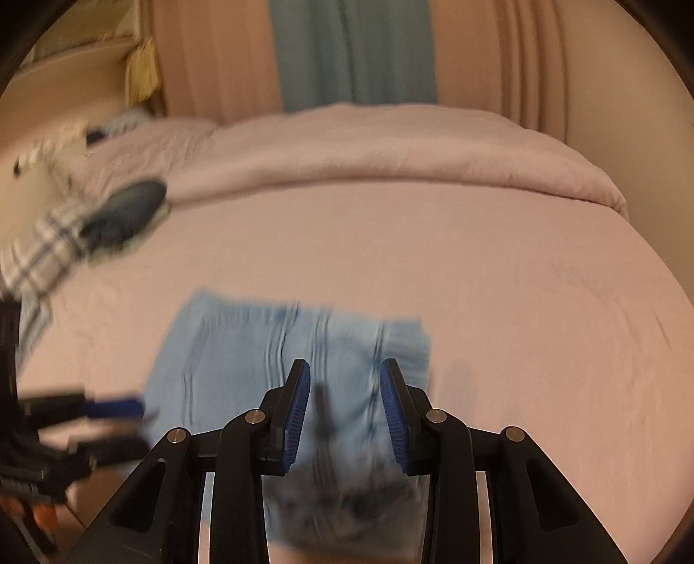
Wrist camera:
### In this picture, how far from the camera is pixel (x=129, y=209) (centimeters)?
43.7 cm.

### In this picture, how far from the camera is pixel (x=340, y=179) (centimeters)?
49.1 cm.

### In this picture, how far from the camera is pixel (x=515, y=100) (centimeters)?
83.0 cm.

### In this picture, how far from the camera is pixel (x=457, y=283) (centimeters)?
27.0 cm.

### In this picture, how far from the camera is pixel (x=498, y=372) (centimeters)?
19.1 cm.

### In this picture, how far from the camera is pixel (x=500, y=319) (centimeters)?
23.0 cm.

